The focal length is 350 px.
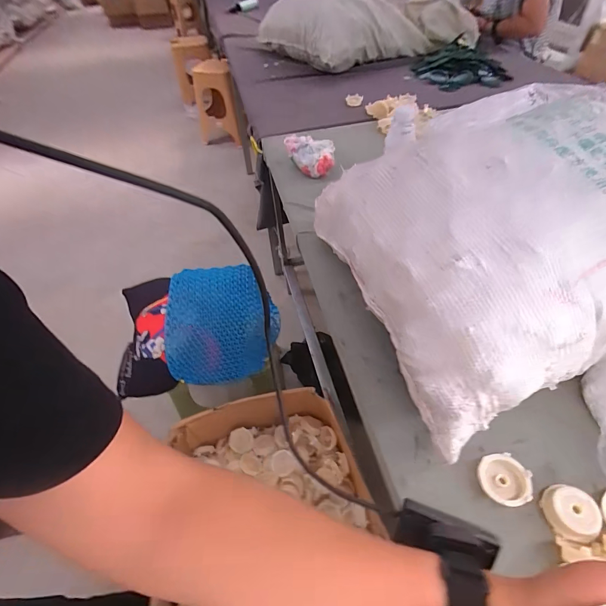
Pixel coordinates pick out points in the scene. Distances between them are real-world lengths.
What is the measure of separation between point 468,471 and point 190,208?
6.953ft

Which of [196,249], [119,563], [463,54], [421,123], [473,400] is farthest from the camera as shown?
[196,249]

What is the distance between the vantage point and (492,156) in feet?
1.338

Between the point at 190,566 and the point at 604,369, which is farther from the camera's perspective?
the point at 604,369

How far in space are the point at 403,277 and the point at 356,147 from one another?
2.805ft

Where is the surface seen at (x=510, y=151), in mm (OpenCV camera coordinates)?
(244, -176, 408)

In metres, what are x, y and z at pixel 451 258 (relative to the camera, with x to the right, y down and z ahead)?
(0.164, -0.048, 0.380)

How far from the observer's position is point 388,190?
0.498 metres

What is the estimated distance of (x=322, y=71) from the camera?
1.501 meters

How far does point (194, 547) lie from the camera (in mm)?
200

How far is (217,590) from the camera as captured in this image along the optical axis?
0.200m

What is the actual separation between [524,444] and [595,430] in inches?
3.96

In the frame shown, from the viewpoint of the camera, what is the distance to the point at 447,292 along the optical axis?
38.2 centimetres

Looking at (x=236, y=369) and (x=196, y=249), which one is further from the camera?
(x=196, y=249)

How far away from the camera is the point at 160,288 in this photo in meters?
1.017

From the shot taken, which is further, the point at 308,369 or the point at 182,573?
the point at 308,369

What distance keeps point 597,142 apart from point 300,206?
58.2cm

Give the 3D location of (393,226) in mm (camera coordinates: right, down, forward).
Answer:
(120, -99, 462)

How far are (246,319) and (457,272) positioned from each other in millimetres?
607

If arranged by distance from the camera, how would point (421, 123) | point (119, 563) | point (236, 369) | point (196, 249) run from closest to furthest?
point (119, 563) → point (236, 369) → point (421, 123) → point (196, 249)

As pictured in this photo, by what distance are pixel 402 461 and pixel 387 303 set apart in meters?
0.213

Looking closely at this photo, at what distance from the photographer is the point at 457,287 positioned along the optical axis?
0.377m

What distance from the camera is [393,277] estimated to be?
0.449 m
